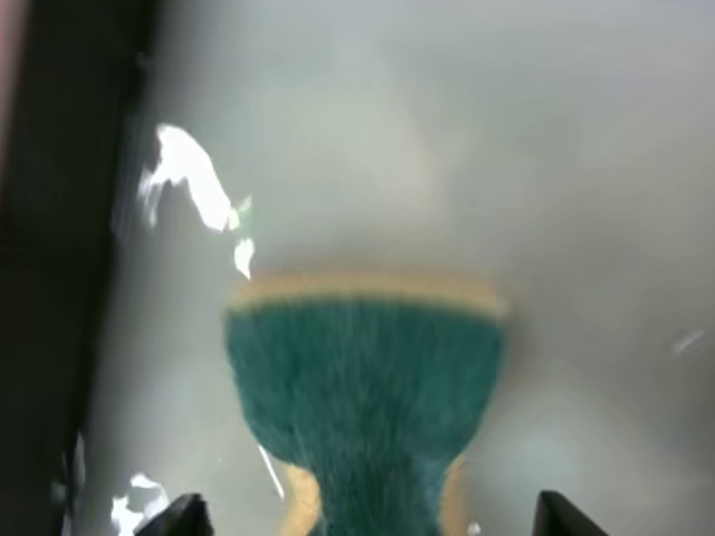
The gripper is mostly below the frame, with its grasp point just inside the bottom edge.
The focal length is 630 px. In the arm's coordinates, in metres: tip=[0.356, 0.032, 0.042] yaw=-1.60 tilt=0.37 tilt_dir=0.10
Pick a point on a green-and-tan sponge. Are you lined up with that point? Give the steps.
Green-and-tan sponge: at (362, 352)
Spot straight below the gripper: (376, 457)
Error right in the image ≈ -0.004 m
Error up in the image ≈ 0.021 m
Image right, in the arm's axes = (cos(yaw), sin(yaw)) = (cos(-1.60), sin(-1.60)) = (-0.029, -1.000)
Image up, in the arm's axes = (-sin(yaw), cos(yaw)) = (1.000, -0.029)
Move = error right · image right + error up · image up = -0.004 · (-0.029, -1.000) + 0.021 · (1.000, -0.029) = (0.021, 0.003) m
Target = tip + move = (0.356, 0.032) + (0.021, 0.003) = (0.377, 0.035) m
Distance to move = √(0.021² + 0.003²) = 0.021 m
Lined up (within 0.02 m)? 0.021 ≥ 0.02, so no
